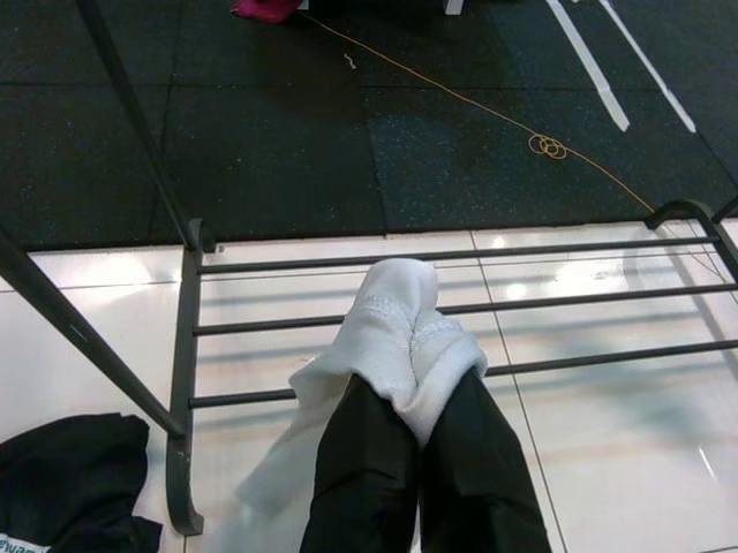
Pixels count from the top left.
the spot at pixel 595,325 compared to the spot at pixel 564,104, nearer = spot at pixel 595,325
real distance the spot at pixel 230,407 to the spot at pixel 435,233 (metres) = 0.512
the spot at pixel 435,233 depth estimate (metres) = 0.960
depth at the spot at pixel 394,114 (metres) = 1.110
